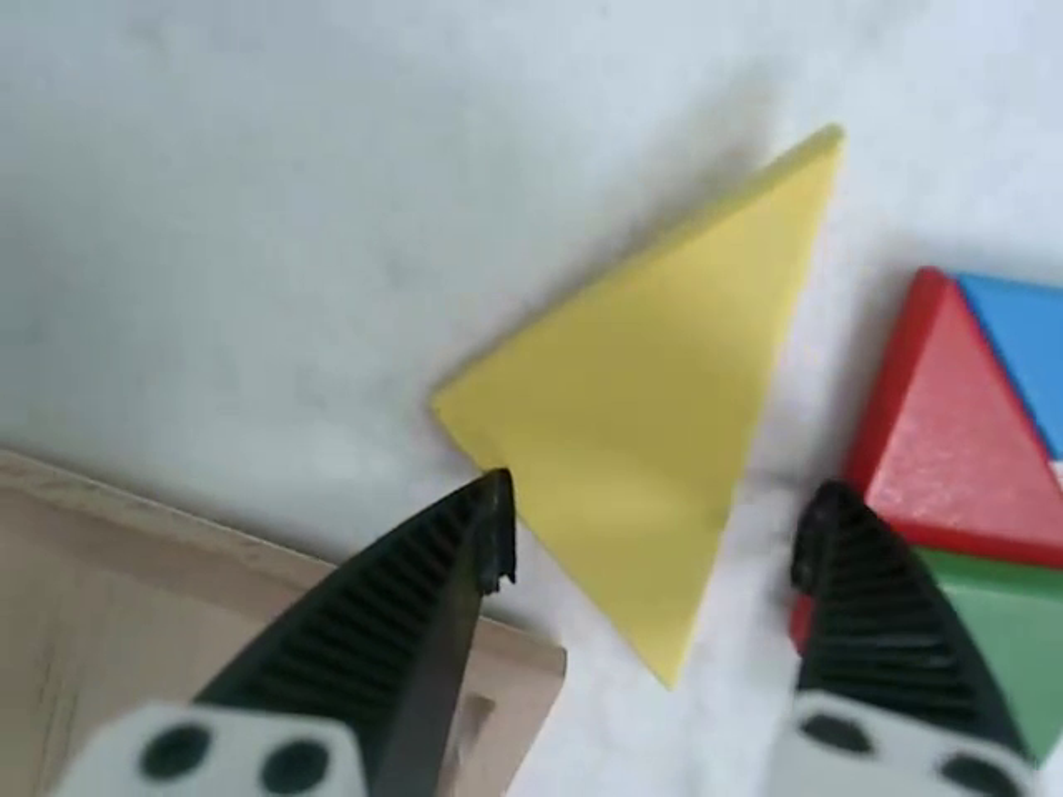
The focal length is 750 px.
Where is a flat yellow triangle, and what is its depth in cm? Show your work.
Position in the image: (648, 366)
Opposite edges: (514, 332), (761, 409)
Apparent span = sqrt((761 - 514)^2 + (409 - 332)^2) = 259 px
True span ≈ 4.4 cm
Depth = focal length * true span / apparent span = 750 * 4.4 / 259 = 12.7 cm
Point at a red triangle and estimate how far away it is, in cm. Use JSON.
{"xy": [957, 417], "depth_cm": 12.3}
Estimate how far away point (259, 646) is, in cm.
9.0
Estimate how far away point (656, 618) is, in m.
0.146
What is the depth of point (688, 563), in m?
0.141
